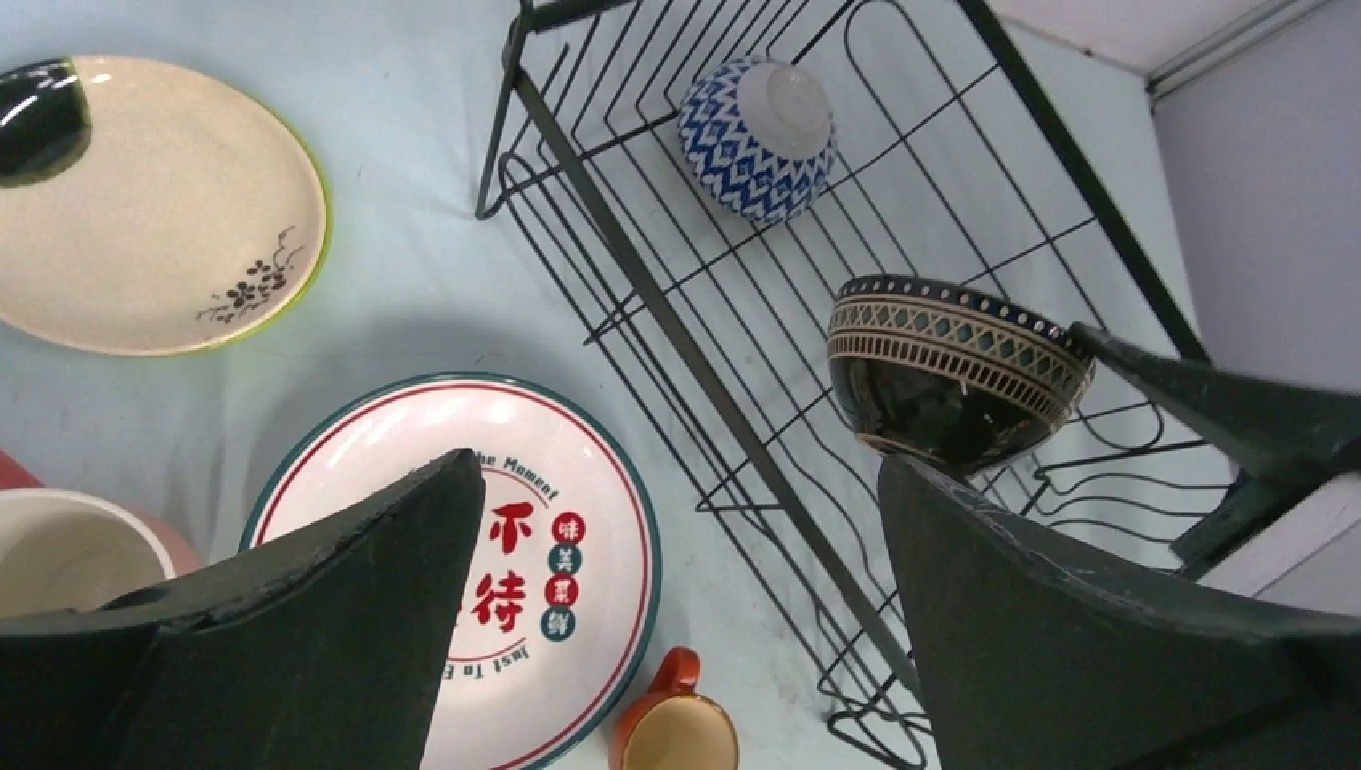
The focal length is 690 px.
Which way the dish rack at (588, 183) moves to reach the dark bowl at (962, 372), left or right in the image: right.
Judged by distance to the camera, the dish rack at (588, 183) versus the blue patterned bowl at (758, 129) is closer.
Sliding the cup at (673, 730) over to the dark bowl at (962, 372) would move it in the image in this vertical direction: up.
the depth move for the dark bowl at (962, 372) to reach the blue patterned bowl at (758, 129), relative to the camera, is farther
